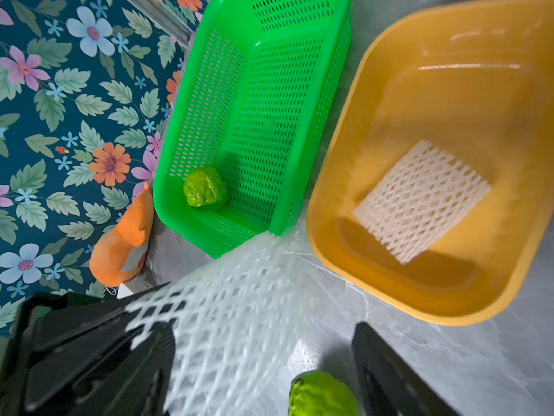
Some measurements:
How far off is the yellow tub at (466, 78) from the fingertips in each gripper direction? (Unit: centimeters) right 21.3 centimeters; up 8.7 centimeters; forward 20.5 centimeters
